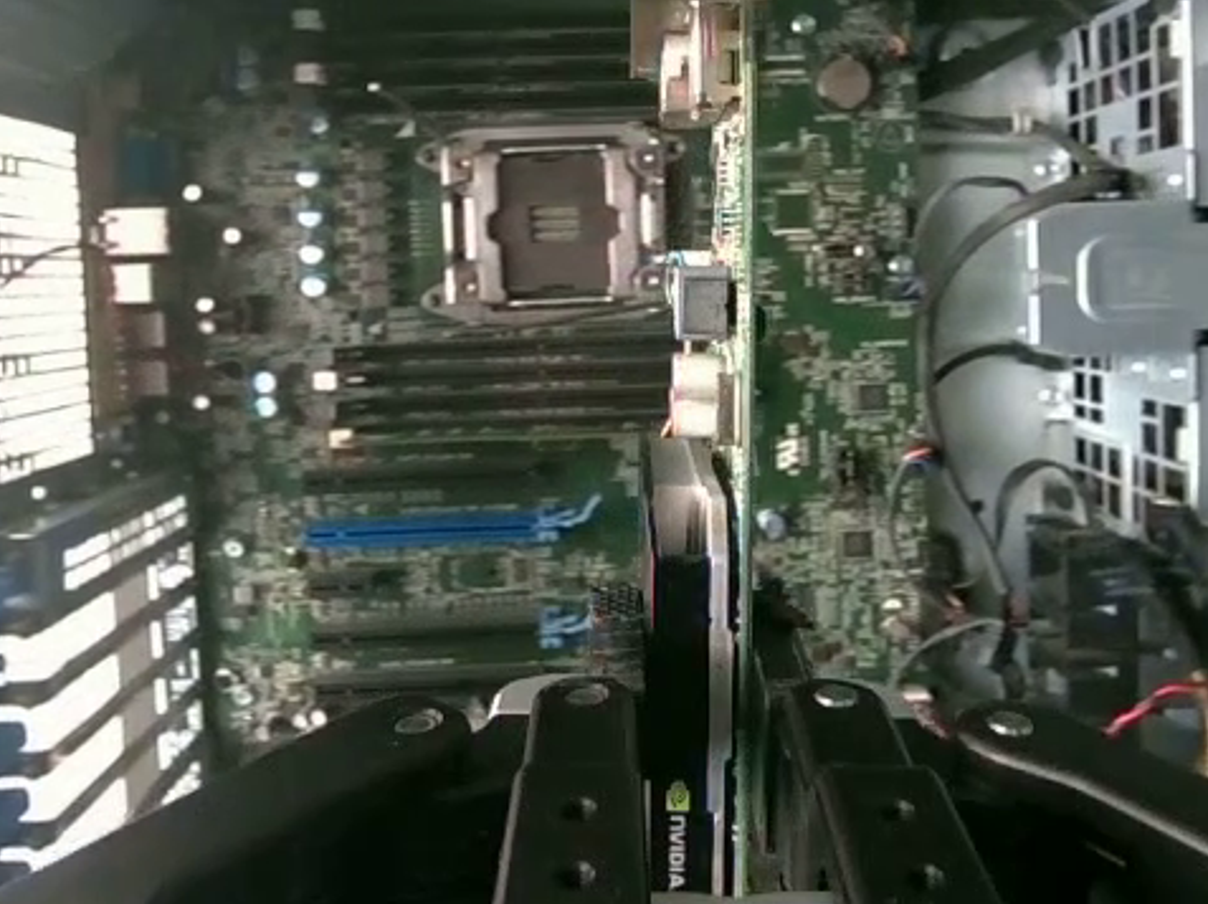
To line the processor socket up vertically with the metal bracket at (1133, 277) in the picture, must the processor socket slide to the left?
Answer: No
Would the test x < width / 2 evaluate to true for the metal bracket?
Answer: No
